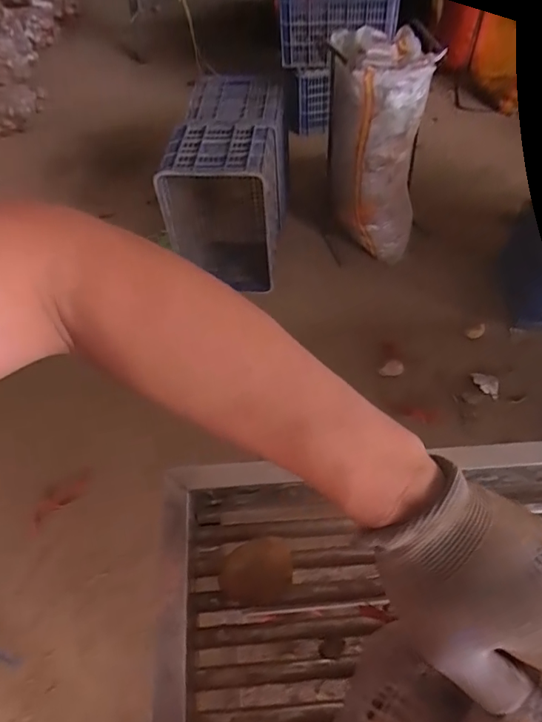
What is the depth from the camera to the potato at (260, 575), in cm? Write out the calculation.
Edges: (218, 575), (292, 575)
Real size parallel to the image plane ≈ 6.9 cm
Size in the image = 292 − 218 = 74 px
Focal length ≈ 500 px
Depth = focal length × real size / size in the image = 500 × 6.9 / 74 = 46.6 cm
